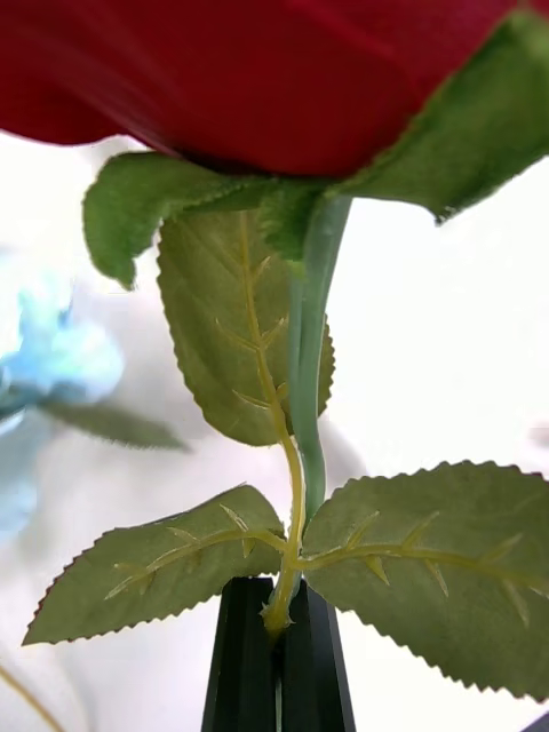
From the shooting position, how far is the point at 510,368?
0.25 m

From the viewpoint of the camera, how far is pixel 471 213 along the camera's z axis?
23.3 centimetres

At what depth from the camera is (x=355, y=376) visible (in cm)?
23.7

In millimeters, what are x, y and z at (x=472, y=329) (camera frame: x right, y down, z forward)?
(110, -20, 241)

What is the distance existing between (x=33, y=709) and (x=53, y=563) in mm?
88

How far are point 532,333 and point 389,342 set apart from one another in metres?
0.08

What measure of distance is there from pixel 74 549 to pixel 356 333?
191 mm

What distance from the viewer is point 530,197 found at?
0.773ft

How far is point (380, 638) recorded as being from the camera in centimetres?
27.0

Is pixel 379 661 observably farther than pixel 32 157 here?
Yes

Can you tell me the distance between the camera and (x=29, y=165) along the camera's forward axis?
8.55 inches

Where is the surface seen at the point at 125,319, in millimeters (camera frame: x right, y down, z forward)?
(-74, -25, 231)

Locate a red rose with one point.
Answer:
(285, 69)

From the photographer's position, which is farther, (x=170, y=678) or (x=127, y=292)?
(x=170, y=678)

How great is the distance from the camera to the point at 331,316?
0.23 m

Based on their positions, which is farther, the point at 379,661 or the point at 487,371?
the point at 379,661

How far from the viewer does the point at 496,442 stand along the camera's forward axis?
9.83 inches
